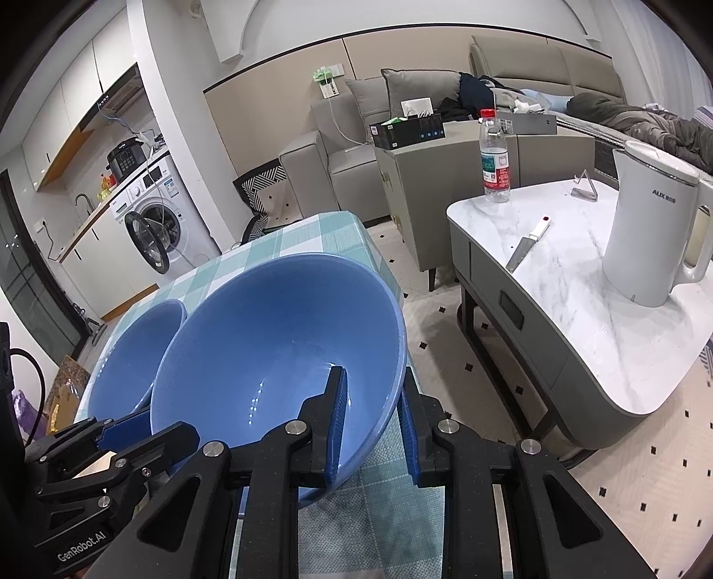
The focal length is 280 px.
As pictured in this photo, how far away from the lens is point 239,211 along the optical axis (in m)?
1.671

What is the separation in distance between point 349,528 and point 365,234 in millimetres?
388

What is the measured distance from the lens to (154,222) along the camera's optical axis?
1158 millimetres

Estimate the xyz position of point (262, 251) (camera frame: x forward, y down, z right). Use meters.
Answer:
(0.475, -0.106, -0.199)

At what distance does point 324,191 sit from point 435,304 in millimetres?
762

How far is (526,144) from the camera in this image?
1.841ft

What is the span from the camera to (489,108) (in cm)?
97.8

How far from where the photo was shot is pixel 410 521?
13.4 cm

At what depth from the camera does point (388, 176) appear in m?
0.800

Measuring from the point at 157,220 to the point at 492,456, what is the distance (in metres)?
1.894

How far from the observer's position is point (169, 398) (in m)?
0.139

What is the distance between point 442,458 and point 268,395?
159 millimetres

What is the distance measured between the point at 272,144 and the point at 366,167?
0.991 meters

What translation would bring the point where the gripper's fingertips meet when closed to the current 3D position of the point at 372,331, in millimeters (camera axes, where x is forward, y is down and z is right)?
(29, -23, 1)

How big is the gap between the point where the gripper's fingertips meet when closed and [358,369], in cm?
4.5

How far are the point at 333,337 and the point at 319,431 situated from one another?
0.378 ft

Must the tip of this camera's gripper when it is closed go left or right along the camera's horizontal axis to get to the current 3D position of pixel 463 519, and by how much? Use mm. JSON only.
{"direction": "right", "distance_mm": 19}

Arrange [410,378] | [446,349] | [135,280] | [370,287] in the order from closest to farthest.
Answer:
[410,378] < [370,287] < [446,349] < [135,280]

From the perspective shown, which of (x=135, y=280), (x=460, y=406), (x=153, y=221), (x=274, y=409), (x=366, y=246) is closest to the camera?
(x=274, y=409)

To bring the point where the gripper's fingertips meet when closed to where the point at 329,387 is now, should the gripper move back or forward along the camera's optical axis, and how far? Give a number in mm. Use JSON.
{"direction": "back", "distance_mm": 27}

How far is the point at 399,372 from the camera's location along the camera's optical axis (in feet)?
0.356

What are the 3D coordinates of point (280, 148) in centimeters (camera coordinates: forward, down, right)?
(164.8, -114.8, -64.0)

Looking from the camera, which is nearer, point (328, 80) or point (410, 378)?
point (410, 378)

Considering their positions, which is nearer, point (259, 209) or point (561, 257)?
point (561, 257)

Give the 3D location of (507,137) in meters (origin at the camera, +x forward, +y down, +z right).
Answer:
(0.553, -0.455, 0.368)

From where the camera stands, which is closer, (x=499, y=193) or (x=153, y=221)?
(x=499, y=193)

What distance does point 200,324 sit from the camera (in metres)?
0.179
